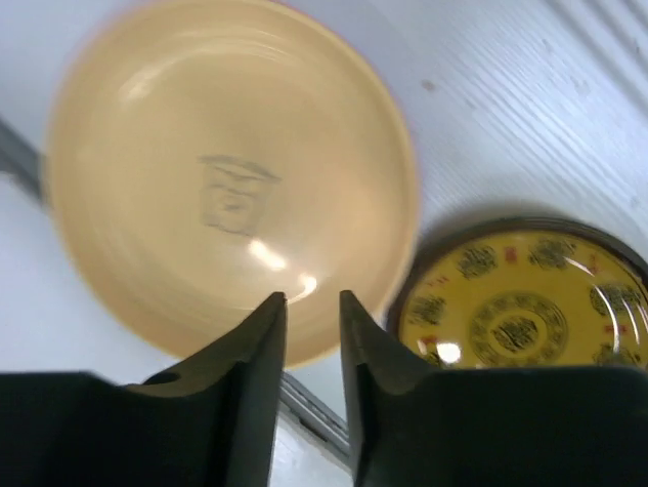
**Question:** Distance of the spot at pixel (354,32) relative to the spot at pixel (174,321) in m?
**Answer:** 0.198

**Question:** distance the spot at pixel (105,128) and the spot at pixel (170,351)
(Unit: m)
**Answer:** 0.134

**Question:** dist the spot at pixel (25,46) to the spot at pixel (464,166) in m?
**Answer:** 0.284

